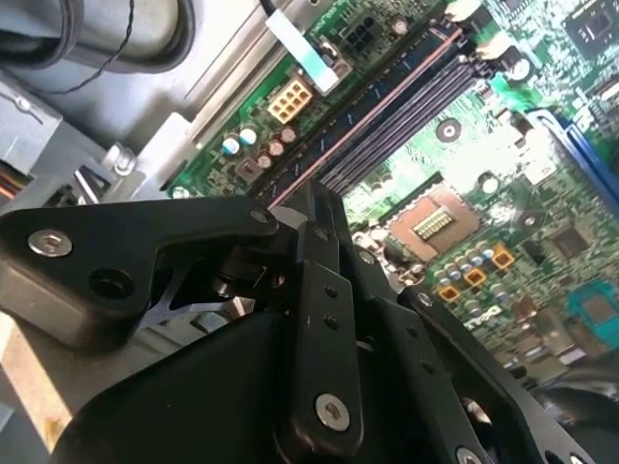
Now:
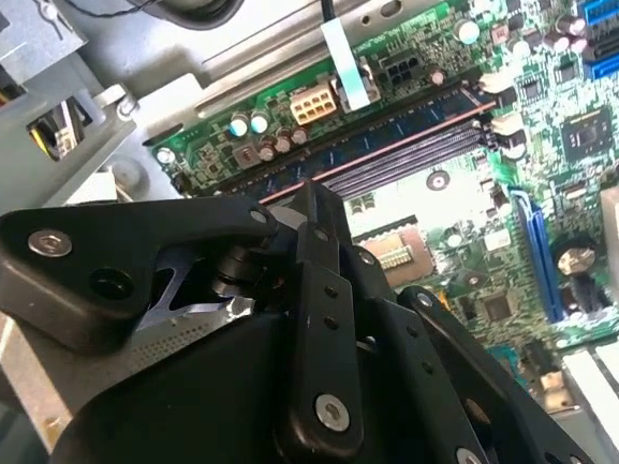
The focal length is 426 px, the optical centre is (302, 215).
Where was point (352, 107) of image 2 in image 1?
[323, 89]
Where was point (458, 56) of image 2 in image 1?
out of view
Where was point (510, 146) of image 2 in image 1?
[506, 68]
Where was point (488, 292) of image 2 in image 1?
[552, 228]
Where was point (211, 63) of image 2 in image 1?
[192, 96]
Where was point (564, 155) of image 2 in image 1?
[581, 55]
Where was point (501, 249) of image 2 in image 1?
[548, 178]
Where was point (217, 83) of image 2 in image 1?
[202, 112]
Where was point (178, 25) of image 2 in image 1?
[147, 72]
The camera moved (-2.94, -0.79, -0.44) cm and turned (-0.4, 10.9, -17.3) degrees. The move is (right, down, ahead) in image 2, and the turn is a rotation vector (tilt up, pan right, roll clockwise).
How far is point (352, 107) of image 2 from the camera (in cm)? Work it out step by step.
Same point in image 1: (323, 89)
Lens distortion: small
Corrected for the turn = (323, 89) rotated by (0.4, -10.9, 17.3) degrees = (280, 86)
Disparity in x = 280 - 352 = -72 px
Pixels from centre = 280 - 302 = -22 px
Depth = (focal length * move right - pixels from centre * move ahead) / disparity = (426 * (-2.94) - (-22) * (-0.44)) / (-72) = (-1252.44 - 9.68) / (-72) = -1262.12 / (-72) = 17.5 cm
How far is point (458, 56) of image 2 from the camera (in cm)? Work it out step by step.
Same point in image 1: out of view, so can't triangulate
Depth ~ 18.4 cm
